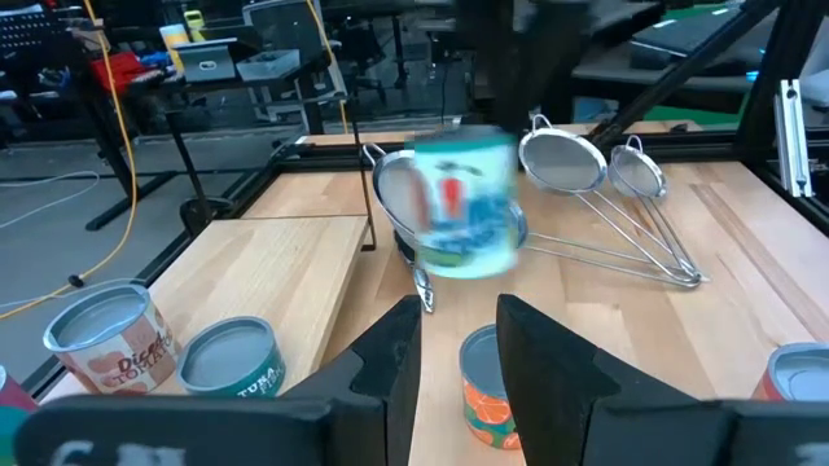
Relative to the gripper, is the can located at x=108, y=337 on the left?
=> Yes
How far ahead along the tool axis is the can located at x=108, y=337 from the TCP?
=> Roughly 0.134 m ahead of the tips.
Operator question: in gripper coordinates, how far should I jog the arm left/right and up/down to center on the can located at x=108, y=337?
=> Move 0.212 m to the left and 0.098 m down.
